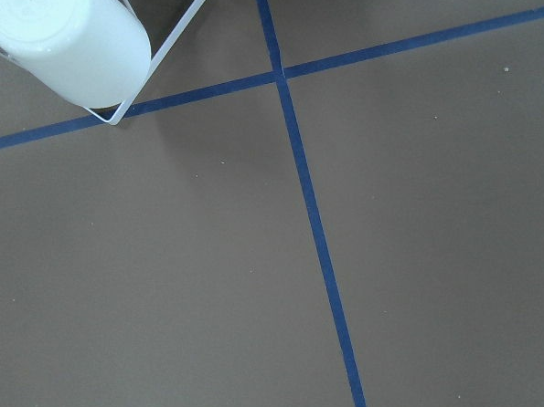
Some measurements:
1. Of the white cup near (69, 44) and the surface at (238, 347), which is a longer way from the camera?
The surface at (238, 347)
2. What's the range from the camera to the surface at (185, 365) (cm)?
Around 37.8 centimetres
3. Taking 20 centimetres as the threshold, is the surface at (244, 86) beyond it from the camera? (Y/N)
Y
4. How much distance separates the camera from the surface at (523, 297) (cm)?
Around 37.7 centimetres
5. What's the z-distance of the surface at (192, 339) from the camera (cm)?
Around 37.8 centimetres
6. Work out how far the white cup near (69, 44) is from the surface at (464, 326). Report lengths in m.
Around 0.372 metres
